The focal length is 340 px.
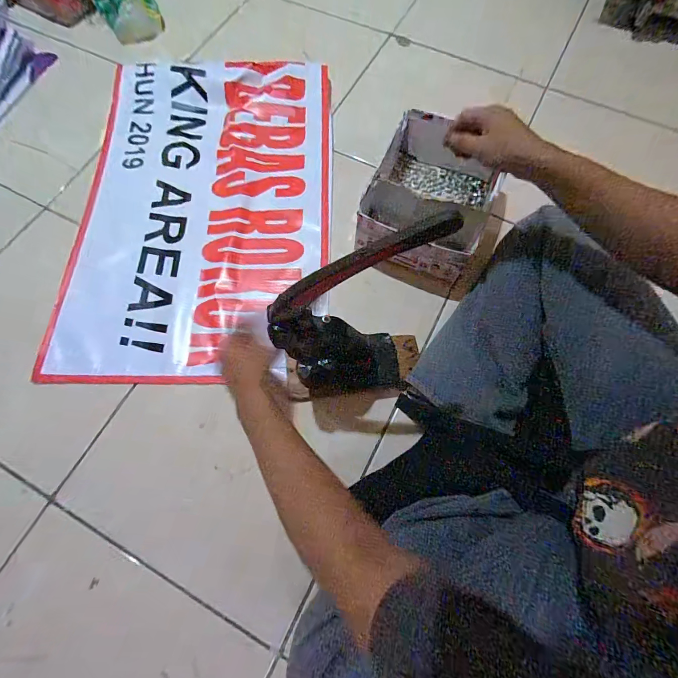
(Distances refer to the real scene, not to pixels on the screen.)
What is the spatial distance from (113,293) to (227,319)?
22.3cm

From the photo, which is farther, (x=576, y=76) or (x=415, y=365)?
(x=576, y=76)

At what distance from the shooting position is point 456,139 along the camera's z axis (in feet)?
1.509

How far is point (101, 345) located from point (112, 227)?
0.250 m

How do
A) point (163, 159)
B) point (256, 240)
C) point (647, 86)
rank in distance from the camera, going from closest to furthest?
point (256, 240) < point (163, 159) < point (647, 86)

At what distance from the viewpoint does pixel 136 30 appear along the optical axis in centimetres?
86.2

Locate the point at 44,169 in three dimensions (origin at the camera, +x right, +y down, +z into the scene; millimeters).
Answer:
(-664, -382, 762)

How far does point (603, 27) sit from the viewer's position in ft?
2.816

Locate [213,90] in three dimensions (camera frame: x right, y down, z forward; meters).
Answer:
(-0.286, -0.567, 0.770)

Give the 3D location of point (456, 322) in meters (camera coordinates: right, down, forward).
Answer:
(0.199, -0.028, 0.574)

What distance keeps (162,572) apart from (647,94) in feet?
5.071

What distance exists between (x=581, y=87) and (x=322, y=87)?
77.4cm

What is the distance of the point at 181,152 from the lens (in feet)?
2.422

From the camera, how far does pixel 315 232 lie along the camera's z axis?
2.192 feet

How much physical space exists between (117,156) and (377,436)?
0.808 metres

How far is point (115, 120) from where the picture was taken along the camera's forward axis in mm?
765

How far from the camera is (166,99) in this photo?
78.1 centimetres

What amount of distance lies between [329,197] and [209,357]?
1.340ft

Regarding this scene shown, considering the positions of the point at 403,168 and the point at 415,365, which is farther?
the point at 403,168

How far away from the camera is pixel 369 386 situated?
56.4 centimetres

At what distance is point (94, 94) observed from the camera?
2.714 ft

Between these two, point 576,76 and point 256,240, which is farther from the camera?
point 576,76

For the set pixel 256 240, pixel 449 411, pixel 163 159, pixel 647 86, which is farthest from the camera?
pixel 647 86
